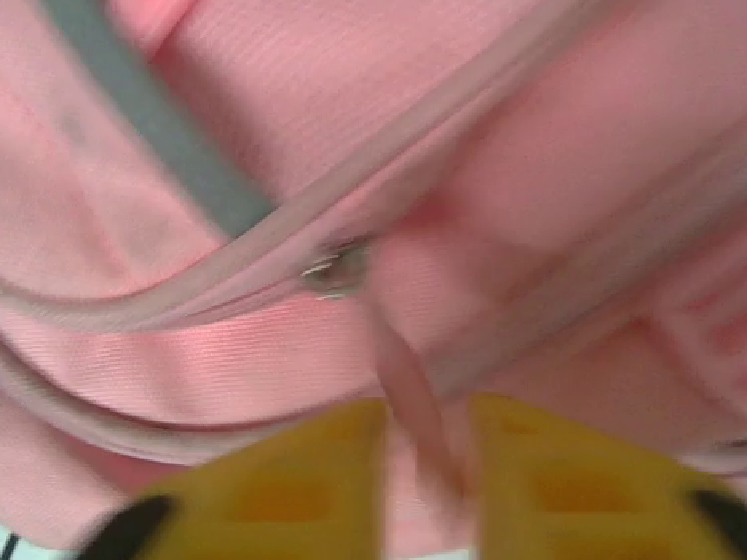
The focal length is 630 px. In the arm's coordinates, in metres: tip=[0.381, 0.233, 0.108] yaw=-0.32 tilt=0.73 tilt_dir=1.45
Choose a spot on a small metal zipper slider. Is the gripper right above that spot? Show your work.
Small metal zipper slider: pixel (331, 268)
Where the gripper would land: (447, 418)
Gap right in the image: about -0.018 m
Gap up in the image: about 0.026 m
Image right, in the arm's axes = (cos(yaw), sin(yaw)) = (cos(-0.32), sin(-0.32)) = (0.949, -0.315)
Image up, in the arm's axes = (-sin(yaw), cos(yaw)) = (0.315, 0.949)
Move = gap right * image right + gap up * image up = -0.018 * (0.949, -0.315) + 0.026 * (0.315, 0.949) = (-0.009, 0.030) m
Goal = tip + move = (0.381, 0.233) + (-0.009, 0.030) = (0.372, 0.263) m
Length of the move = sqrt((-0.009)^2 + 0.030^2) = 0.031 m
Lined up (within 0.02 m)? 0.031 >= 0.02, so no
